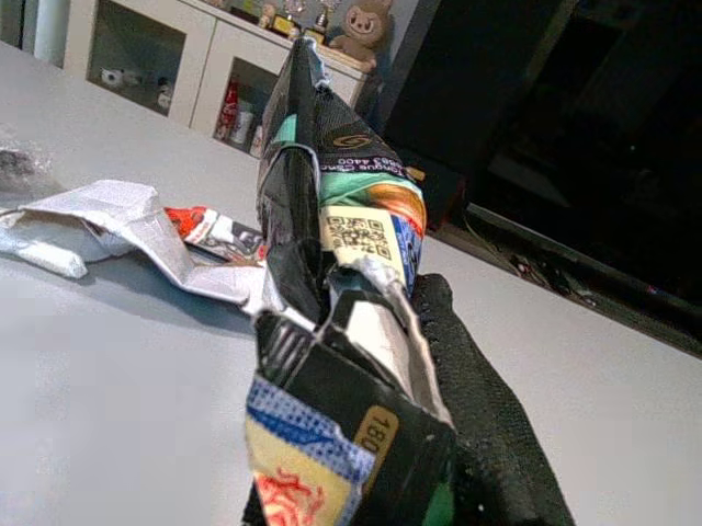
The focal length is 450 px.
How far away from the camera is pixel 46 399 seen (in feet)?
0.695

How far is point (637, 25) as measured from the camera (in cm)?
98.5

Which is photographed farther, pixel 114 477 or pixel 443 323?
pixel 114 477

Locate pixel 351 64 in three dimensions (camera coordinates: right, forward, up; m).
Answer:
(0.011, 1.099, 0.471)

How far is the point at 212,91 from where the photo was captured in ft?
3.467

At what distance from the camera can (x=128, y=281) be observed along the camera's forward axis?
312 millimetres

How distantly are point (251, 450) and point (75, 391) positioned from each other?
0.203 metres

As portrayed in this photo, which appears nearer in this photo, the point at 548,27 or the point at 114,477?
the point at 114,477

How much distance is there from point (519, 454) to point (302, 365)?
0.036 metres

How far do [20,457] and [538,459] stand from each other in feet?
0.690

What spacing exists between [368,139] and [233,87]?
3.501ft

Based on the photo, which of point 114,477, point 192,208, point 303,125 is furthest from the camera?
point 192,208

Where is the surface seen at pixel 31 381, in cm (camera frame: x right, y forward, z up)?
(-15.5, 21.7, -6.3)

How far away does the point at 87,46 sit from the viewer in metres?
1.066

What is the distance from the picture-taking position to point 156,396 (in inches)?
9.34

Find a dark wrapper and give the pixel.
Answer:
(328,220)

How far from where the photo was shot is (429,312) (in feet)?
0.254

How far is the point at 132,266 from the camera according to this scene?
1.075 feet
